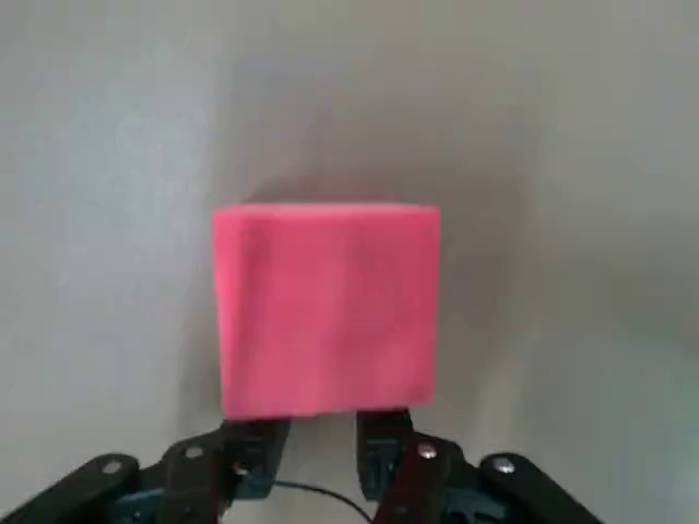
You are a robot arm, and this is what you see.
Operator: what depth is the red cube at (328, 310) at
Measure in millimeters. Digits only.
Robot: 115
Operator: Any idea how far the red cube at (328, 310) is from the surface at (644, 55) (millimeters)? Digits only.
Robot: 185
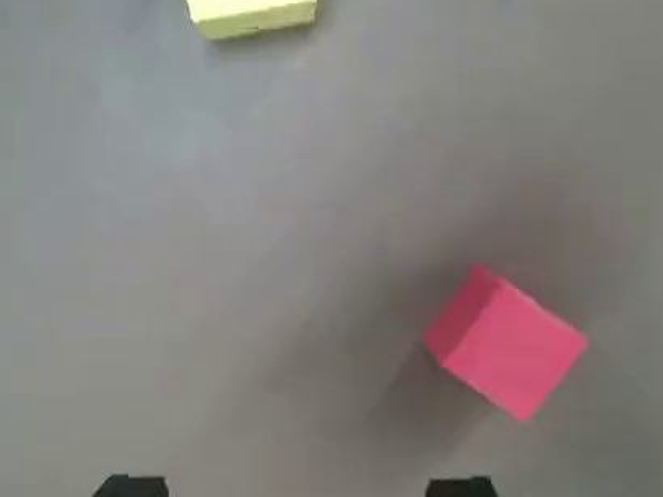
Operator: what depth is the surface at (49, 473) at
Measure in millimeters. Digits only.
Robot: 401
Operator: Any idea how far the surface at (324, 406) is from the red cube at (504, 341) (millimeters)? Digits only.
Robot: 129
